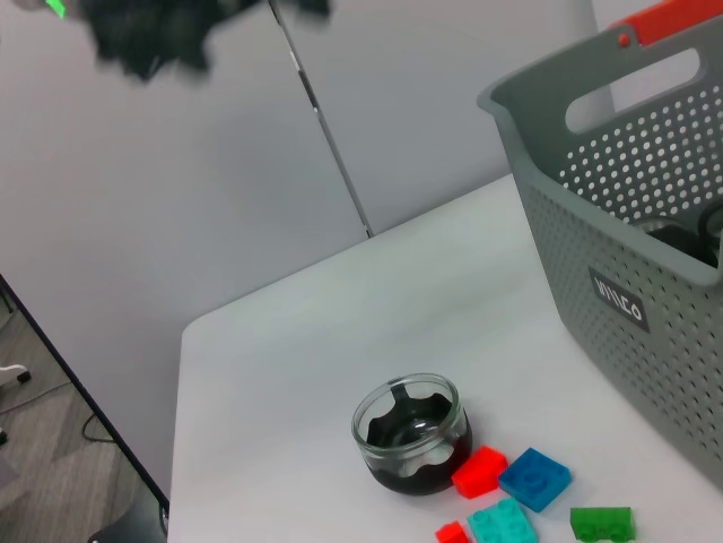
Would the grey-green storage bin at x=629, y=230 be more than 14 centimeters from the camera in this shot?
Yes.
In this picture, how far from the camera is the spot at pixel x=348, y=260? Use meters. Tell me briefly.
The range from the camera to the spot at pixel x=348, y=260 is 0.791 meters.
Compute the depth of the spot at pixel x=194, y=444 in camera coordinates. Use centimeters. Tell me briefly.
The spot at pixel x=194, y=444 appears at a camera distance of 59.5 centimeters.
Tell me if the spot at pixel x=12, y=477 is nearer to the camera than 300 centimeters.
Yes.
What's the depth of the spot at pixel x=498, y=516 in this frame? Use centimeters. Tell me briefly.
From where the picture was taken, the spot at pixel x=498, y=516 is about 40.2 centimeters away.
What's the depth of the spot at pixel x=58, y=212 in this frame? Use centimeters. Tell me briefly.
The depth of the spot at pixel x=58, y=212 is 74.3 centimeters.
